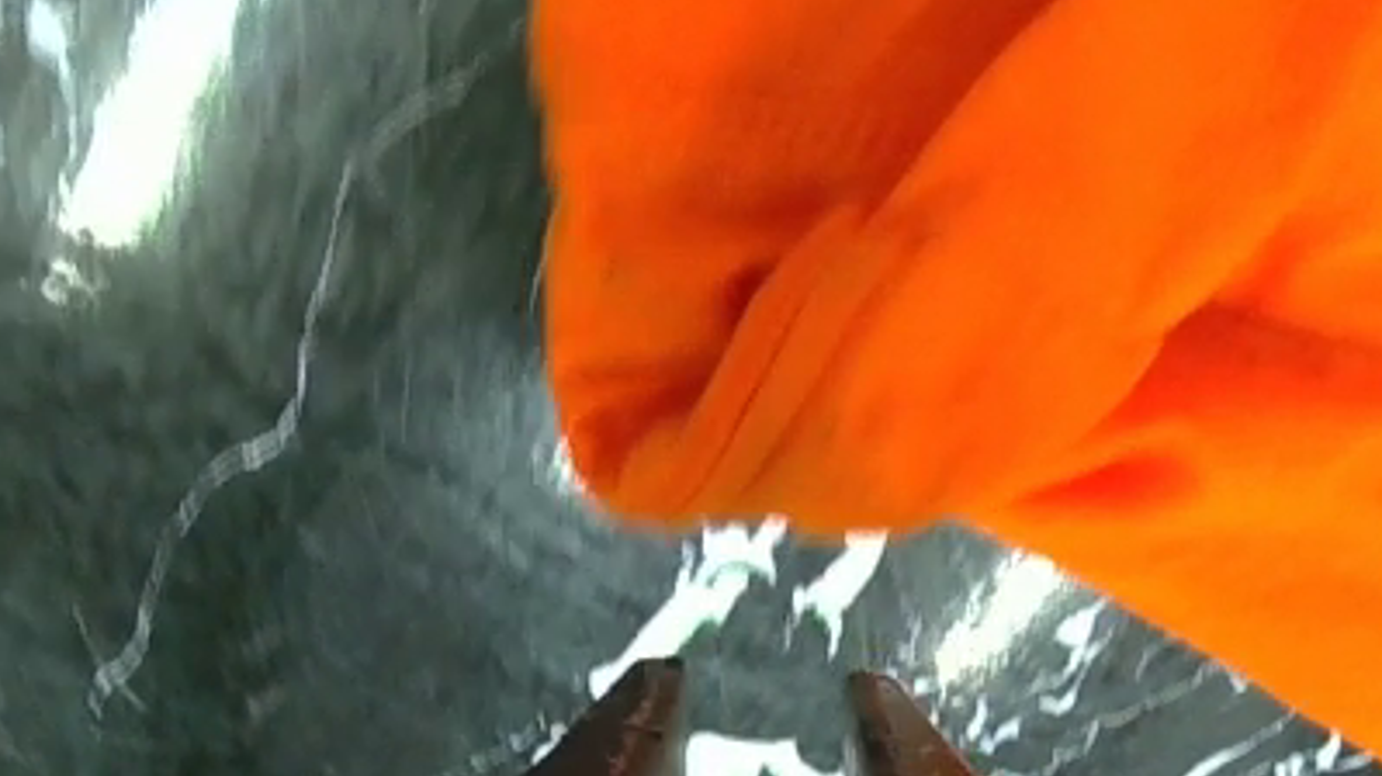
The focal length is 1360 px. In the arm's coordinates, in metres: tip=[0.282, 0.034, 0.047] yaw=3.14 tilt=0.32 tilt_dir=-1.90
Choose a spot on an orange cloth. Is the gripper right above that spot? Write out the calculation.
Orange cloth: pixel (1248, 147)
Where the gripper would land: (738, 523)
Error right in the picture ≈ 0.054 m
Error up in the picture ≈ 0.055 m
Picture right, in the arm's axes = (cos(yaw), sin(yaw)) = (cos(3.14), sin(3.14)) = (-1.000, 0.002)
Picture up, in the arm's axes = (-sin(yaw), cos(yaw)) = (-0.002, -1.000)
Move = error right × picture right + error up × picture up = 0.054 × (-1.000, 0.002) + 0.055 × (-0.002, -1.000) = (-0.054, -0.055) m
New position = tip + move = (0.282, 0.034) + (-0.054, -0.055) = (0.228, -0.021) m
Length of the move = √((-0.054)² + (-0.055)²) = 0.077 m
Lined up (within 0.02 m)? 0.077 ≥ 0.02, so no
